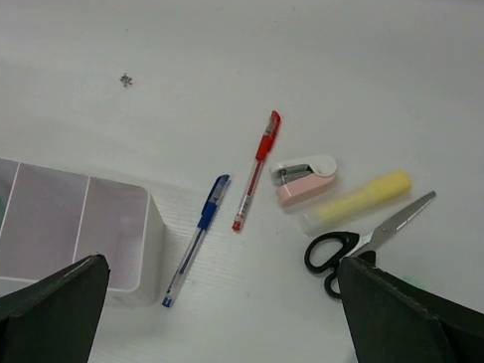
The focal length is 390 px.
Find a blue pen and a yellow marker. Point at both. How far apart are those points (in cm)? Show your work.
Blue pen: pixel (216, 196), depth ≈ 40.8 cm
Yellow marker: pixel (317, 219), depth ≈ 38.5 cm
Gap in the image plane ≈ 10.2 cm
Depth gap = 40.8 - 38.5 = 2.3 cm
Straight-line distance = √(gap in the image plane² + depth gap²) = √(10.2² + 2.3²) = 10.5 cm
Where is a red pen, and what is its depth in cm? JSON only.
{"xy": [270, 132], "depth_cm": 43.5}
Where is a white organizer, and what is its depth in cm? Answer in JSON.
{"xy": [63, 217], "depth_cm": 36.2}
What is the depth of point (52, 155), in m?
0.447
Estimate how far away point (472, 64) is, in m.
0.461
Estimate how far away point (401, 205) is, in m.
0.395
